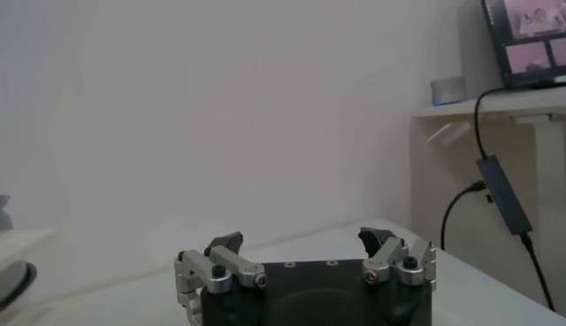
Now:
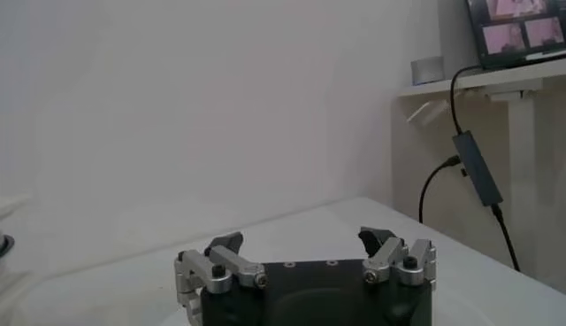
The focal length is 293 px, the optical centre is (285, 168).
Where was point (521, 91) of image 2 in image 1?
[549, 114]
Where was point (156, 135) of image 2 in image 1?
[174, 156]
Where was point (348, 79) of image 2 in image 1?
[365, 100]
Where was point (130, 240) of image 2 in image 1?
[146, 260]
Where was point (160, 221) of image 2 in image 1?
[176, 242]
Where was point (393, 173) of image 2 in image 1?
[412, 195]
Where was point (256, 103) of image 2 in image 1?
[273, 124]
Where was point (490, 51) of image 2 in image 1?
[514, 71]
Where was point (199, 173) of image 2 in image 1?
[215, 193]
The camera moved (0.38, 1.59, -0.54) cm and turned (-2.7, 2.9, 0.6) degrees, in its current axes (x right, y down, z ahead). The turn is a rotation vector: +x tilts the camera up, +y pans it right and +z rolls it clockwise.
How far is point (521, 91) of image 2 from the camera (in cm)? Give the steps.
Same point in image 1: (549, 114)
Lens distortion: small
With the camera's turn undone = (549, 114) rotated by (2.7, -2.9, -0.6) degrees = (525, 100)
Parallax in y = 100 − 91 = 9 px, too small to triangulate
Depth ≈ 47.6 cm
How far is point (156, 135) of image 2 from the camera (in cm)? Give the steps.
Same point in image 1: (174, 156)
Lens distortion: small
With the camera's turn undone = (174, 156) rotated by (2.7, -2.9, -0.6) degrees = (156, 143)
Parallax in y = 143 − 135 = 8 px, too small to triangulate
Depth ≈ 54.5 cm
